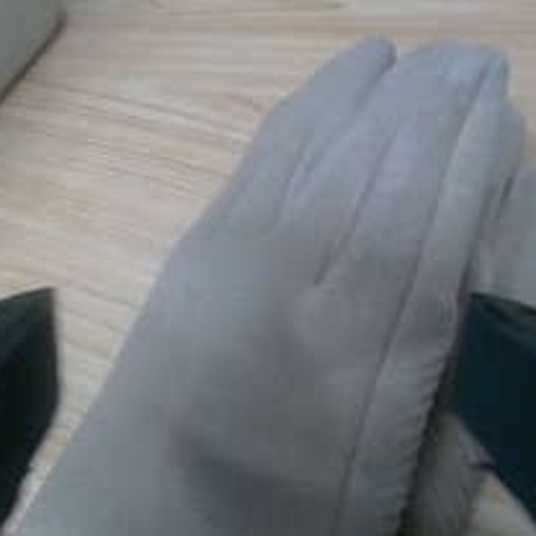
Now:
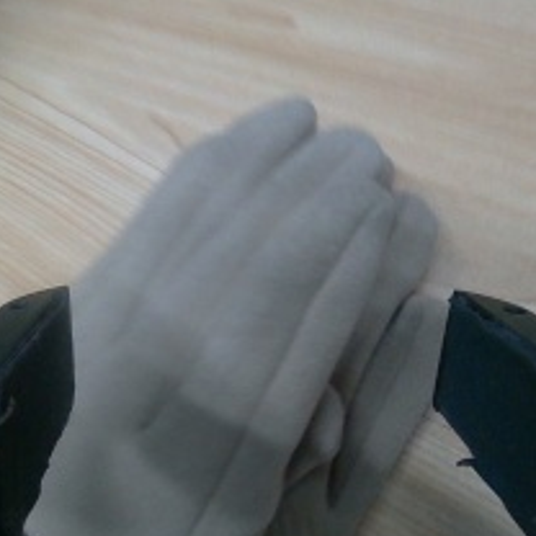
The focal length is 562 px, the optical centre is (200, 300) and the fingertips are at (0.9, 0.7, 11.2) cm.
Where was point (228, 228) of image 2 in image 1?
[323, 159]
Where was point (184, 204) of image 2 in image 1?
[275, 153]
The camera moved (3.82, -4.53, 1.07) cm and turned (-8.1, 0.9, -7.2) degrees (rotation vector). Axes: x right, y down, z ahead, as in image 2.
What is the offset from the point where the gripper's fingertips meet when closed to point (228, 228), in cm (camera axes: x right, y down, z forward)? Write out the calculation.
Match in image 1: (323, 159)
Lens distortion: small
Without the rotation = (323, 159) rotated by (8.1, -0.9, 7.2) degrees = (342, 89)
Shift in y = 89 − 228 = -139 px
Pixels from centre = 89 − 300 = -211 px
Depth = (focal length × move down − pixels from centre × move ahead) / shift = (562 × (-4.53) − (-211) × 1.07) / (-139) = (-2545.86 − (-225.77)) / (-139) = -2320.09 / (-139) = 16.7 cm
Right of the camera = (x − centre x) × depth / focal length = (228 − 200) × 16.7 / 562 = 0.8 cm
Down from the camera = (y − centre y) × depth / focal length = (228 − 300) × 16.7 / 562 = -2.1 cm
From the fingertips = (right, down, depth) − fingertips = (0.8, -2.1, 16.7) − (0.9, 0.7, 11.2) = (-0.1, -2.8, 5.5) cm
Would the fingertips close on that exact spot? no
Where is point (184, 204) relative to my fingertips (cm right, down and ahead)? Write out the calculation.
Match in image 1: (275, 153)
Lens distortion: small
Without the rotation = (275, 153) rotated by (8.1, -0.9, 7.2) degrees = (293, 76)
Shift in y = 76 − 204 = -128 px
Pixels from centre = 76 − 300 = -224 px
Depth = (focal length × move down − pixels from centre × move ahead) / shift = (562 × (-4.53) − (-224) × 1.07) / (-128) = (-2545.86 − (-239.68)) / (-128) = -2306.18 / (-128) = 18.0 cm
Right of the camera = (x − centre x) × depth / focal length = (184 − 200) × 18.0 / 562 = -0.5 cm
Down from the camera = (y − centre y) × depth / focal length = (204 − 300) × 18.0 / 562 = -3.1 cm
From the fingertips = (right, down, depth) − fingertips = (-0.5, -3.1, 18.0) − (0.9, 0.7, 11.2) = (-1.4, -3.8, 6.8) cm
Would the fingertips close on that exact spot? no
